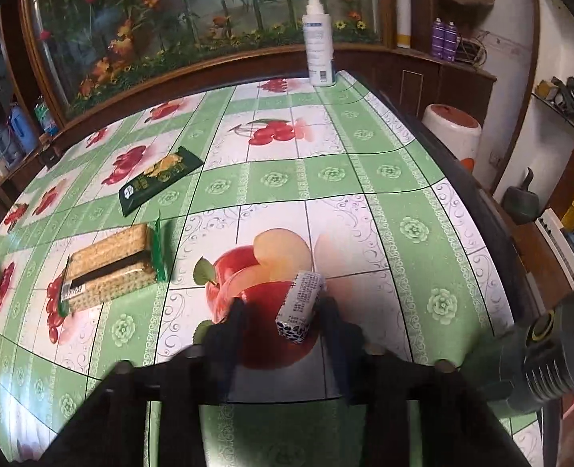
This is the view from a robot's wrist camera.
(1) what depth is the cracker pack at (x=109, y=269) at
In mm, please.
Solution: 136 mm
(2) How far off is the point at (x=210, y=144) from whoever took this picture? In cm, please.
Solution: 26.0 cm
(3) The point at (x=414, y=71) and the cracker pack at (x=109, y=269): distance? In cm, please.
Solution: 128.2 cm
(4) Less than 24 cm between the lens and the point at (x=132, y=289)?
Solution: yes
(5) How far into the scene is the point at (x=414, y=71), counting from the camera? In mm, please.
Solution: 851 mm
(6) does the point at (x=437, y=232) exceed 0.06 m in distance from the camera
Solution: yes
